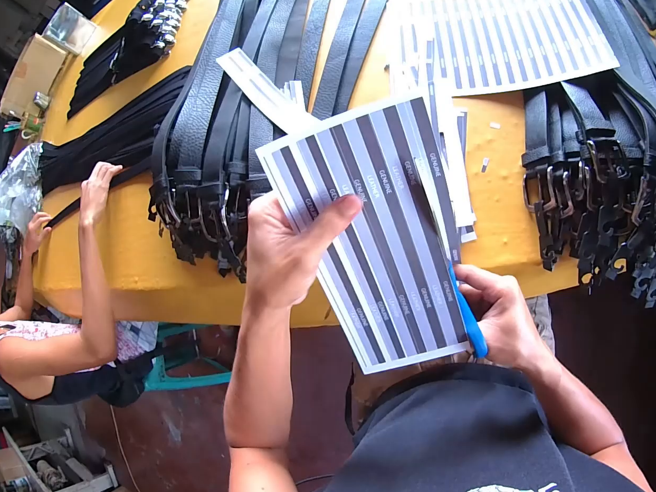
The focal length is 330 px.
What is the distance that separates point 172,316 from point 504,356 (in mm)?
566

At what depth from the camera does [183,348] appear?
1489 millimetres

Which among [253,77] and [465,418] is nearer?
[465,418]

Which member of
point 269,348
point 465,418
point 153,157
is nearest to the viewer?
point 269,348

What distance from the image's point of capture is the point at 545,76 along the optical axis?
0.317m

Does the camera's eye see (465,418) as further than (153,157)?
No

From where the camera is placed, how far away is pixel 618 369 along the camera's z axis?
3.021 feet

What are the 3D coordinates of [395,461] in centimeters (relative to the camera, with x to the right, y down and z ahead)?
(6.2, 23.5, 29.3)

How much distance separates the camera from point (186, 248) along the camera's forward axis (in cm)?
48.9

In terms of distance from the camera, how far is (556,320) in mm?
993

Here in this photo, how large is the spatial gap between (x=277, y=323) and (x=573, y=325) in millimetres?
1208

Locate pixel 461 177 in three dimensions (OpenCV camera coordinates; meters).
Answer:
(0.162, -0.086, 0.371)

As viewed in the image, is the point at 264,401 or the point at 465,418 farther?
the point at 465,418

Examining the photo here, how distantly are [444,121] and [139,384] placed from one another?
3.643ft

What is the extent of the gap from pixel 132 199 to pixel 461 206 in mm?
624

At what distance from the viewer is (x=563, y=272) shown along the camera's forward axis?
338 millimetres

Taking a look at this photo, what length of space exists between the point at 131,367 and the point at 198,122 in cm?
71.3

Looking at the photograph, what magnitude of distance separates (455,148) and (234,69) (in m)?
0.356

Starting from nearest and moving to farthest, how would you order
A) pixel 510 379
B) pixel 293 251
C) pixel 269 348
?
pixel 293 251 → pixel 269 348 → pixel 510 379

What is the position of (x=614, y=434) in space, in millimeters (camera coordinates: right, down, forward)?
(321, 232, 219)

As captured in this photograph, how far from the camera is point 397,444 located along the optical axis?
328 millimetres

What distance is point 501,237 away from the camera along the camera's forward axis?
1.147 feet

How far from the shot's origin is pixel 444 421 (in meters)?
0.348
